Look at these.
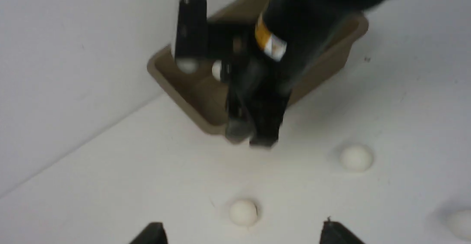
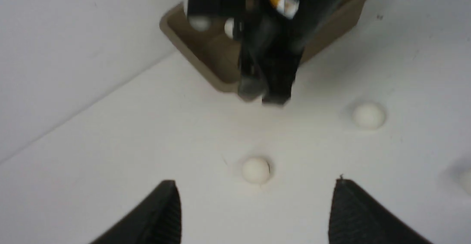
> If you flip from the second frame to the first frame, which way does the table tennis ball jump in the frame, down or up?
down
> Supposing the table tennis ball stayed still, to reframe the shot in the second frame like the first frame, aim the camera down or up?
up
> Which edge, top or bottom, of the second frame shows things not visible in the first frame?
bottom
